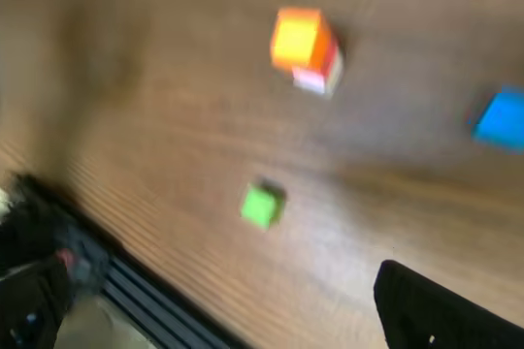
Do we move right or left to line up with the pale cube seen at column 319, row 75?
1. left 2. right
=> 2
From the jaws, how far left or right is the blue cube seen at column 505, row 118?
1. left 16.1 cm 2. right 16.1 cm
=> 2
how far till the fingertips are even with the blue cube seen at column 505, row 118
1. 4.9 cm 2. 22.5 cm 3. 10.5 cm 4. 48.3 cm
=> 3
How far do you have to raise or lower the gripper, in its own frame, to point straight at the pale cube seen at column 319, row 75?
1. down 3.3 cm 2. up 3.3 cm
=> 2
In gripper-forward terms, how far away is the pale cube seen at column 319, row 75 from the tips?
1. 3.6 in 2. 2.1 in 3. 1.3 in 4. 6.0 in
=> 4
